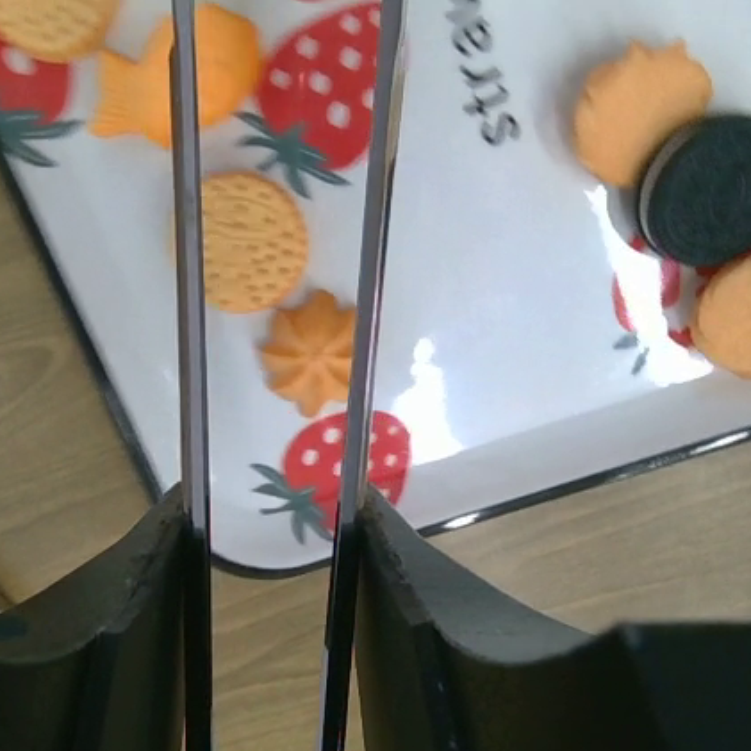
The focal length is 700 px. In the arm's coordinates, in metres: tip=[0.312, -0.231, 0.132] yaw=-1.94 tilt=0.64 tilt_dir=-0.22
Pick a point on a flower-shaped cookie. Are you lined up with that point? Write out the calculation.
Flower-shaped cookie: pixel (305, 355)
Going straight down, the gripper lands at: (310, 390)
Error right in the picture ≈ -0.002 m
Error up in the picture ≈ 0.013 m
Picture right, in the arm's axes = (cos(yaw), sin(yaw)) = (cos(-1.94), sin(-1.94)) = (-0.361, -0.933)
Picture up, in the arm's axes = (-sin(yaw), cos(yaw)) = (0.933, -0.361)
Move = error right × picture right + error up × picture up = -0.002 × (-0.361, -0.933) + 0.013 × (0.933, -0.361) = (0.013, -0.003) m
Goal = tip + move = (0.312, -0.231) + (0.013, -0.003) = (0.325, -0.234) m
Length of the move = √(0.013² + (-0.003)²) = 0.013 m
Lined up (within 0.02 m)? 0.013 < 0.02, so yes
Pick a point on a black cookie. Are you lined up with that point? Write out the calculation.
Black cookie: pixel (714, 188)
Going straight down, the gripper lands at: (310, 390)
Error right in the picture ≈ 0.124 m
Error up in the picture ≈ 0.068 m
Picture right, in the arm's axes = (cos(yaw), sin(yaw)) = (cos(-1.94), sin(-1.94)) = (-0.361, -0.933)
Picture up, in the arm's axes = (-sin(yaw), cos(yaw)) = (0.933, -0.361)
Move = error right × picture right + error up × picture up = 0.124 × (-0.361, -0.933) + 0.068 × (0.933, -0.361) = (0.019, -0.140) m
Goal = tip + move = (0.312, -0.231) + (0.019, -0.140) = (0.331, -0.371) m
Length of the move = √(0.019² + (-0.140)²) = 0.141 m
Lined up (within 0.02 m)? 0.141 ≥ 0.02, so no
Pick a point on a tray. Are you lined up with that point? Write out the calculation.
Tray: pixel (544, 375)
Going straight down, the gripper lands at: (310, 390)
Error right in the picture ≈ 0.084 m
Error up in the picture ≈ 0.005 m
Picture right, in the arm's axes = (cos(yaw), sin(yaw)) = (cos(-1.94), sin(-1.94)) = (-0.361, -0.933)
Picture up, in the arm's axes = (-sin(yaw), cos(yaw)) = (0.933, -0.361)
Move = error right × picture right + error up × picture up = 0.084 × (-0.361, -0.933) + 0.005 × (0.933, -0.361) = (-0.026, -0.080) m
Goal = tip + move = (0.312, -0.231) + (-0.026, -0.080) = (0.286, -0.311) m
Length of the move = √((-0.026)² + (-0.080)²) = 0.084 m
Lined up (within 0.02 m)? 0.084 ≥ 0.02, so no
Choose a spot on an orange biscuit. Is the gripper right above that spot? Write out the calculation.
Orange biscuit: pixel (646, 93)
Going straight down, the gripper lands at: (310, 390)
Error right in the picture ≈ 0.101 m
Error up in the picture ≈ 0.095 m
Picture right, in the arm's axes = (cos(yaw), sin(yaw)) = (cos(-1.94), sin(-1.94)) = (-0.361, -0.933)
Picture up, in the arm's axes = (-sin(yaw), cos(yaw)) = (0.933, -0.361)
Move = error right × picture right + error up × picture up = 0.101 × (-0.361, -0.933) + 0.095 × (0.933, -0.361) = (0.052, -0.129) m
Goal = tip + move = (0.312, -0.231) + (0.052, -0.129) = (0.364, -0.360) m
Length of the move = √(0.052² + (-0.129)²) = 0.139 m
Lined up (within 0.02 m)? 0.139 ≥ 0.02, so no
